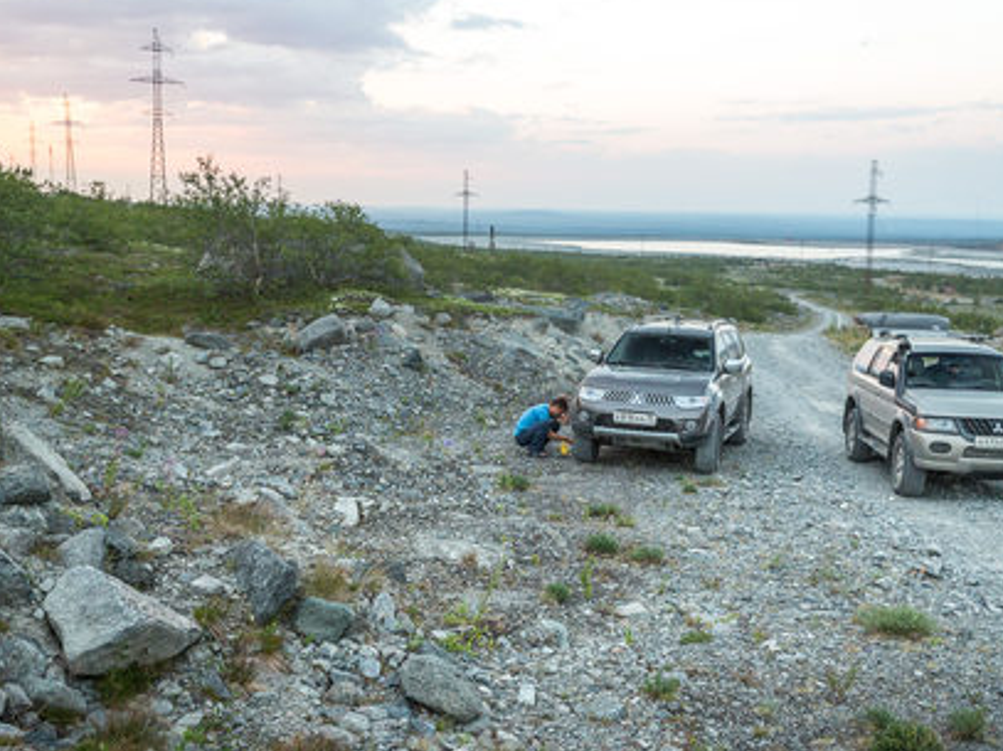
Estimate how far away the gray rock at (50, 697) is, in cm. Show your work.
Edge pixels: (22, 688), (86, 705)
Actual span ~ 39.2 cm
Span in pixels = sqrt((86 - 22)**2 + (705 - 688)**2) = 66 px
Focal length ~ 920 px
Distance from the camera = focal length * actual span / span in pixels = 920 * 39.2 / 66 = 546.4 cm
